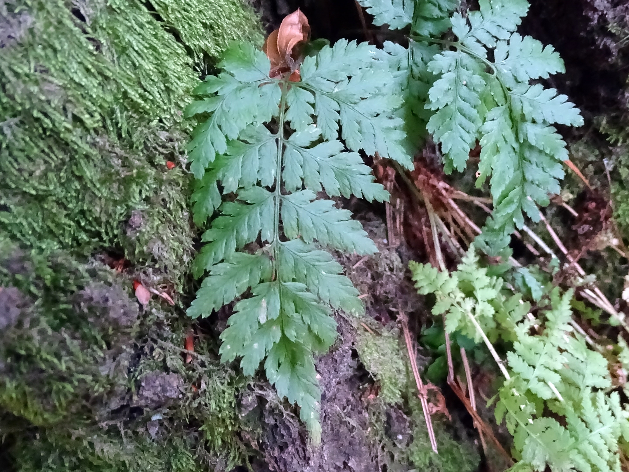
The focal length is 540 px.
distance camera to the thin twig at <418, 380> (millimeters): 265
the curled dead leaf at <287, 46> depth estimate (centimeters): 25.6
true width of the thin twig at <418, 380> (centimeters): 0.3
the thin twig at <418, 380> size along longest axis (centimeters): 7.1
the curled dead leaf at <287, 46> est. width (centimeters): 1.8
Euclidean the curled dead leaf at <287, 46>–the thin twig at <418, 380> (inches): 6.9
